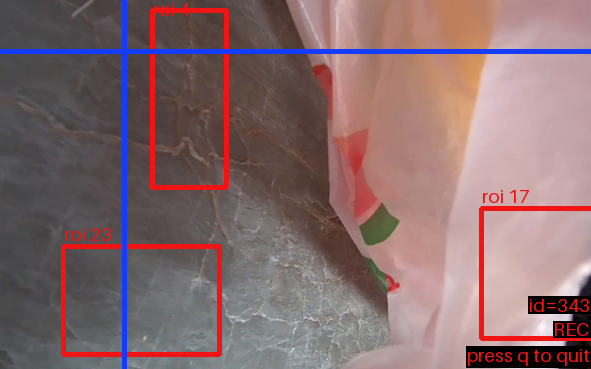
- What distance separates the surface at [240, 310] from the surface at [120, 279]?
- 5 centimeters
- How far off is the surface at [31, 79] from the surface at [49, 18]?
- 2 centimeters
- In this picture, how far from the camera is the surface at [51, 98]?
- 12 centimeters
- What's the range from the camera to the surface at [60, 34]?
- 12 centimeters
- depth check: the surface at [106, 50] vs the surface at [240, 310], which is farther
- the surface at [240, 310]
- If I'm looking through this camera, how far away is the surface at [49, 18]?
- 12 centimeters
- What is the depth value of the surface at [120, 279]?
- 13 centimeters
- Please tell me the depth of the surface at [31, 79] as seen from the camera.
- 12 centimeters
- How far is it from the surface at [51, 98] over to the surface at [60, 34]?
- 2 centimeters
